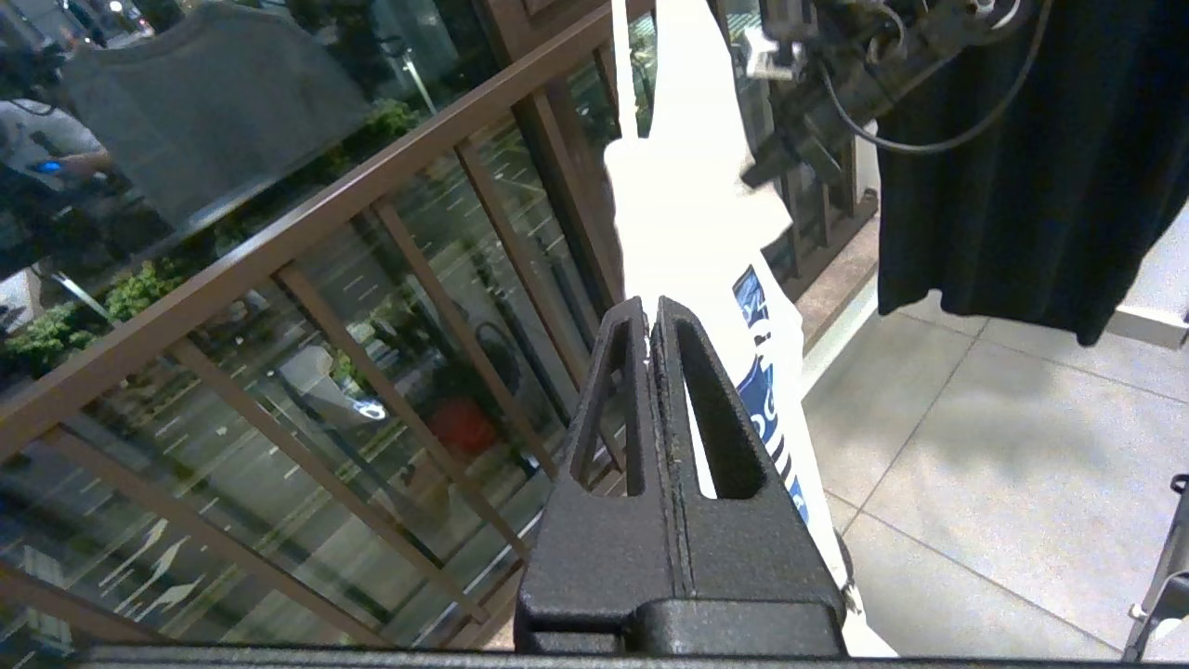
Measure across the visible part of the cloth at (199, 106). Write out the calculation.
True size ≈ 22.7 cm
Edge pixels: (107, 148), (323, 50)
Size in the image = √((323 - 107)² + (148 - 50)²) = 237 px
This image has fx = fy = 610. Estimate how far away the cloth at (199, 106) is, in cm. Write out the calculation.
Depth = focal length × true size / size in the image = 610 × 22.7 / 237 = 58.4 cm
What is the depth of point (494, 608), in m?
1.06
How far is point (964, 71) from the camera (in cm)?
71.4
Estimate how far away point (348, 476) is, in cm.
81.3
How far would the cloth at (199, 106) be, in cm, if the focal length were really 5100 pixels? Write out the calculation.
Depth = focal length × true size / size in the image = 5100 × 22.7 / 237 = 488.5 cm
